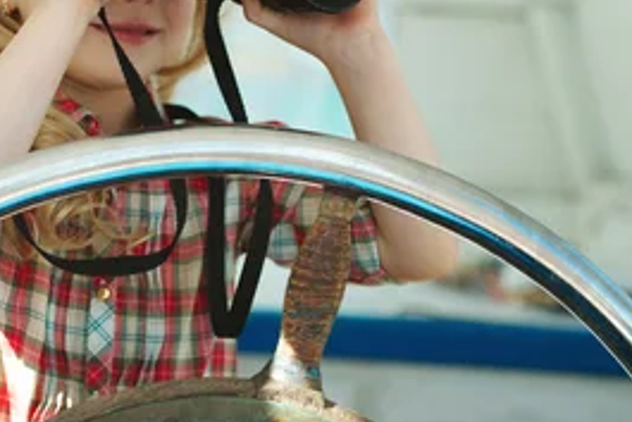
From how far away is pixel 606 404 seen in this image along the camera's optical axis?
7.21 ft

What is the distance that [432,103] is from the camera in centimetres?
422

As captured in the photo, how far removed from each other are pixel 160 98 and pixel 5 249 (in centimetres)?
32

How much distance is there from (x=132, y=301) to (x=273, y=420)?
44 cm

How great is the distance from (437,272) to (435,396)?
929 millimetres

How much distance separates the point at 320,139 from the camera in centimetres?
76

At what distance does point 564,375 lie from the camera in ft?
7.13

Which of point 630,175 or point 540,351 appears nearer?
point 540,351

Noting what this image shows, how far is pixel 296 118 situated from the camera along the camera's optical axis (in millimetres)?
4273

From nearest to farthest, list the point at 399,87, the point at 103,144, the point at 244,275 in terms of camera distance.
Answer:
the point at 103,144 → the point at 244,275 → the point at 399,87

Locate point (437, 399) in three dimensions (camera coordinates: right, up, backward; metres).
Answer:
(0.17, -0.27, -2.18)

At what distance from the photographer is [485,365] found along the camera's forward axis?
216cm

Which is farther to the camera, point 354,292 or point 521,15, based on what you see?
point 521,15

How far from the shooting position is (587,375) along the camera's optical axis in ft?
7.14

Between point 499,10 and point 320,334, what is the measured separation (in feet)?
11.0

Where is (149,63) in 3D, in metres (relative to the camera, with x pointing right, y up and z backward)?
(-0.14, 0.13, -1.27)

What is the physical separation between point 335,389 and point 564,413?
1.07 feet

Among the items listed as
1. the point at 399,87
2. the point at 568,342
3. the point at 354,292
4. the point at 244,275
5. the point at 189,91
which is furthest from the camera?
the point at 189,91

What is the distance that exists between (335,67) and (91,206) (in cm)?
23

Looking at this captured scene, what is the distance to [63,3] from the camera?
39.4 inches

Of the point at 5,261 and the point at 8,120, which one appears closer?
the point at 8,120

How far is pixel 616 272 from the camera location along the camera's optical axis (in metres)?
3.53

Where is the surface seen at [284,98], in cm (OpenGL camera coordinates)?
(-9, 32, -423)
